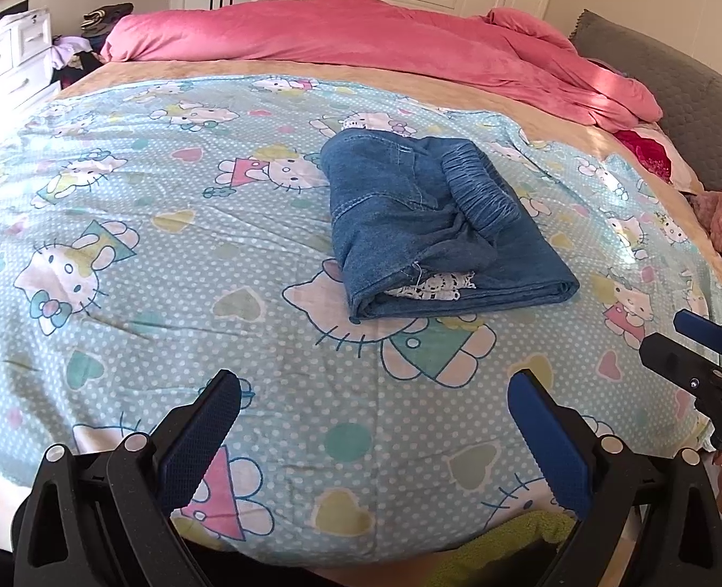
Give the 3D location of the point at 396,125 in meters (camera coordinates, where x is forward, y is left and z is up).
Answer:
(0.392, -0.046, 0.221)

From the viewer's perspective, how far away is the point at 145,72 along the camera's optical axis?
1.571ft

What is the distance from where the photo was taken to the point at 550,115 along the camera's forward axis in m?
0.712

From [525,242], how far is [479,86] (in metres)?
0.662

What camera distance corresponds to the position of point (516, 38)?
784mm

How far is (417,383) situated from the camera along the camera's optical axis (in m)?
0.177

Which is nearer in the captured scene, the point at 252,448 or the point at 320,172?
the point at 252,448

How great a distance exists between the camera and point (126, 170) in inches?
10.24

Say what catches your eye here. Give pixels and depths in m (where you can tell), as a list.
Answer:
- light-blue cartoon-cat sheet (157, 275): 0.192 m
- pink duvet (373, 32): 0.585 m
- grey headboard (721, 102)

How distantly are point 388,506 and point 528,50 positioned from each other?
49.75 inches

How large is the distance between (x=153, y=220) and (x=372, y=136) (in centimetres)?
19.7

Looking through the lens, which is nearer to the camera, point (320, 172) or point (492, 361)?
point (492, 361)

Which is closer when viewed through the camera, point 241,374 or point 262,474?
point 262,474

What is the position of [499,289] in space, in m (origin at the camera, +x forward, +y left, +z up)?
(0.219, -0.097, 0.003)

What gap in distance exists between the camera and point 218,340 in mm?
173

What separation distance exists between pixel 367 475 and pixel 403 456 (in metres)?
0.020

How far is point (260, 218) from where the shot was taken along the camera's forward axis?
0.795 ft

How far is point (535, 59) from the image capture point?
800 millimetres
